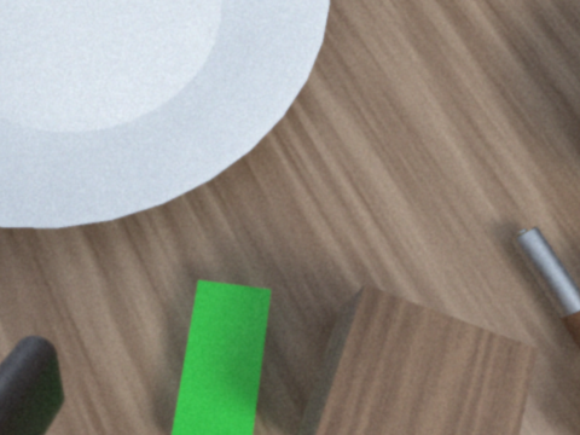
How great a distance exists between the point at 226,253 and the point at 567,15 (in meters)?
0.173

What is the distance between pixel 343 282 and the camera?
180 mm

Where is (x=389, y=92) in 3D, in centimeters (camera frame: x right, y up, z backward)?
(3.9, 4.9, -20.4)

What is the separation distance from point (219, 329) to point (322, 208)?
57 millimetres

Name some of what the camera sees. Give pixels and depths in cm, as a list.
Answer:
- plate [92, 65]: 19.6 cm
- block [221, 370]: 15.7 cm
- battery [562, 291]: 17.3 cm
- cube [417, 406]: 12.5 cm

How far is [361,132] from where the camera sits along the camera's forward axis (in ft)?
0.648

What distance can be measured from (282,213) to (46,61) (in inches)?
4.21

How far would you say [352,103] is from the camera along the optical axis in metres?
0.201

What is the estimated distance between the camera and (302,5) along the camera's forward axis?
0.193m

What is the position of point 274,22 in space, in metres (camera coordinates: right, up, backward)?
(-0.006, 0.073, -0.195)

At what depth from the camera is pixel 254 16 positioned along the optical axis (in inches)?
7.85

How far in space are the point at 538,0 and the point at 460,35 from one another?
3.9cm

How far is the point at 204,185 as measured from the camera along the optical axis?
0.188 m

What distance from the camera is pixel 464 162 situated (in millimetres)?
196

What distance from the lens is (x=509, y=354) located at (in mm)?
130
